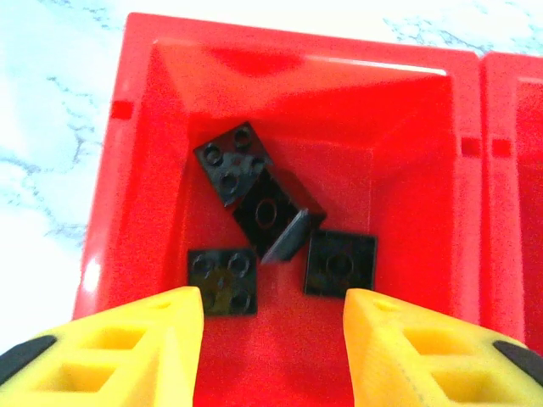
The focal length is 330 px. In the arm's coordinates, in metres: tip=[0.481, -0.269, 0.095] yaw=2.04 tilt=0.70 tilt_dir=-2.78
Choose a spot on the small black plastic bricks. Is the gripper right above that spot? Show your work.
Small black plastic bricks: pixel (265, 213)
Going straight down, the gripper lands at: (261, 285)
Error right in the picture ≈ 0.000 m
Error up in the picture ≈ 0.035 m
Picture right, in the arm's axes = (cos(yaw), sin(yaw)) = (cos(2.04), sin(2.04)) = (-0.452, 0.892)
Picture up, in the arm's axes = (-sin(yaw), cos(yaw)) = (-0.892, -0.452)
Move = error right × picture right + error up × picture up = 0.000 × (-0.452, 0.892) + 0.035 × (-0.892, -0.452) = (-0.031, -0.016) m
New position = tip + move = (0.481, -0.269) + (-0.031, -0.016) = (0.450, -0.285) m
Length of the move = √((-0.031)² + (-0.016)²) = 0.035 m
Lined up (within 0.02 m)? 0.035 ≥ 0.02, so no
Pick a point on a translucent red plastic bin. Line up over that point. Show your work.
Translucent red plastic bin: pixel (407, 170)
Going straight down, the gripper lands at: (261, 285)
Error right in the picture ≈ 0.059 m
Error up in the picture ≈ 0.052 m
Picture right, in the arm's axes = (cos(yaw), sin(yaw)) = (cos(2.04), sin(2.04)) = (-0.452, 0.892)
Picture up, in the arm's axes = (-sin(yaw), cos(yaw)) = (-0.892, -0.452)
Move = error right × picture right + error up × picture up = 0.059 × (-0.452, 0.892) + 0.052 × (-0.892, -0.452) = (-0.073, 0.029) m
New position = tip + move = (0.481, -0.269) + (-0.073, 0.029) = (0.408, -0.240) m
Length of the move = √((-0.073)² + 0.029²) = 0.079 m
Lined up before moving (within 0.02 m)? 0.079 ≥ 0.02, so no
